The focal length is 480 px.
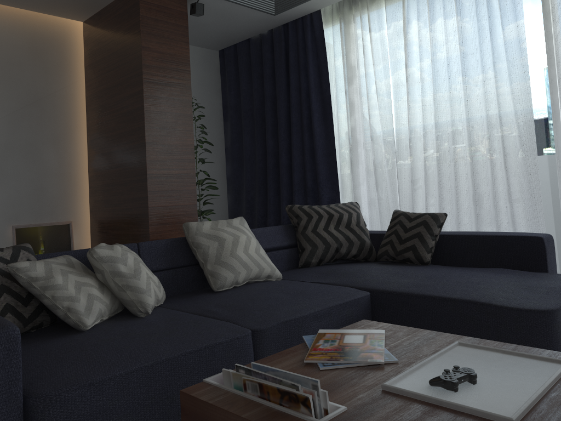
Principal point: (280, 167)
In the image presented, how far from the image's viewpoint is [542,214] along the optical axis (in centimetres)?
333

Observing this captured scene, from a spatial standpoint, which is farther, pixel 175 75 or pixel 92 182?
pixel 92 182

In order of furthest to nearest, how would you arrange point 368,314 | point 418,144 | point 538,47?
point 418,144 > point 538,47 > point 368,314

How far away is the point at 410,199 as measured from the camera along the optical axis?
4.06 metres

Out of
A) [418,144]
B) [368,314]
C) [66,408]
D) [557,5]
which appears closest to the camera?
[66,408]

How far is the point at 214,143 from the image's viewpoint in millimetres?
5540

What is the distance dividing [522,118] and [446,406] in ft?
9.42

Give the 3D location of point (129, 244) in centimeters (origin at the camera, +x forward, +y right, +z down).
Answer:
(257, -80, 41)

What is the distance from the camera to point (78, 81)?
4.60m

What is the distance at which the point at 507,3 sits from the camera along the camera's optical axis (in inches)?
138

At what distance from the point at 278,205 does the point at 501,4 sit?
2.76 m

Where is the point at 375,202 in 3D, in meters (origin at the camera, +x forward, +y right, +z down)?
(4.31, 0.85, 0.31)

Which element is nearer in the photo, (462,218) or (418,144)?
(462,218)

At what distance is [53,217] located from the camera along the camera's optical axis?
14.2 ft

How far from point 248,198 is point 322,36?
190cm

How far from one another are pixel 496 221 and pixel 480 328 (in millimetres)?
1585

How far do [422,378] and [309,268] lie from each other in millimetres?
2043

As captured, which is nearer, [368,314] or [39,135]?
[368,314]

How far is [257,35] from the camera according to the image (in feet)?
17.2

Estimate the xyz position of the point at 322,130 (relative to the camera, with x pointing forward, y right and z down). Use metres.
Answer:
(4.64, 0.41, -0.35)

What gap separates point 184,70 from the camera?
13.3 ft

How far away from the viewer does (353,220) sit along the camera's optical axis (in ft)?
11.4

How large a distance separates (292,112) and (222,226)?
2.23 m
